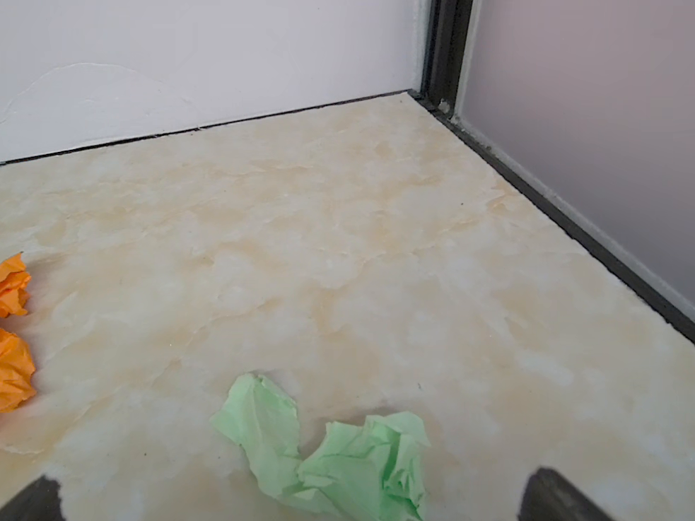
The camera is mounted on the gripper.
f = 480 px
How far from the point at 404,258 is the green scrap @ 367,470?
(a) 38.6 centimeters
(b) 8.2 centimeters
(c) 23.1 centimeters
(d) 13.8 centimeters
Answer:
(d)
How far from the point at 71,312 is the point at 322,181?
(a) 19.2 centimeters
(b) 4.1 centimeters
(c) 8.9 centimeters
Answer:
(a)
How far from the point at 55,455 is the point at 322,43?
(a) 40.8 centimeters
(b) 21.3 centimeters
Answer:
(a)
